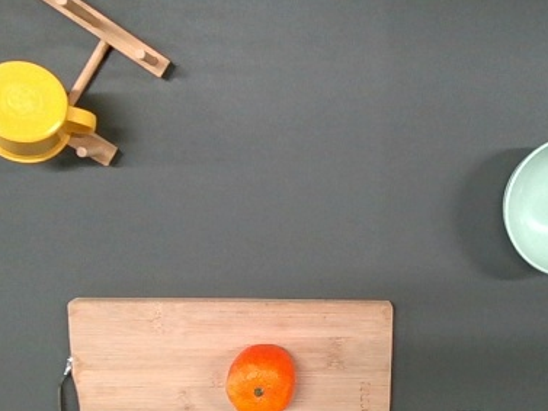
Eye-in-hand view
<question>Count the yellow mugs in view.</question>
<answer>There is one yellow mug.</answer>
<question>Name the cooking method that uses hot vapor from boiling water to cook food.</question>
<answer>Steaming</answer>
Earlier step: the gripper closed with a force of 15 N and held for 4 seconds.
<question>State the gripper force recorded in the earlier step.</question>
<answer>15 N</answer>
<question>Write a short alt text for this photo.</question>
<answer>Tabletop with fruit, board, mug and bowl</answer>
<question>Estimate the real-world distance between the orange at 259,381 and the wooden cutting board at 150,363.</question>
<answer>133 mm</answer>
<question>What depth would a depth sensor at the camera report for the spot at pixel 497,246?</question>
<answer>561 mm</answer>
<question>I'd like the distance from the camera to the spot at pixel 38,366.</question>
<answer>612 mm</answer>
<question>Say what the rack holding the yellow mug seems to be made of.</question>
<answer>The rack seems to be made of wood.</answer>
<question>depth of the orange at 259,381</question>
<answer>525 mm</answer>
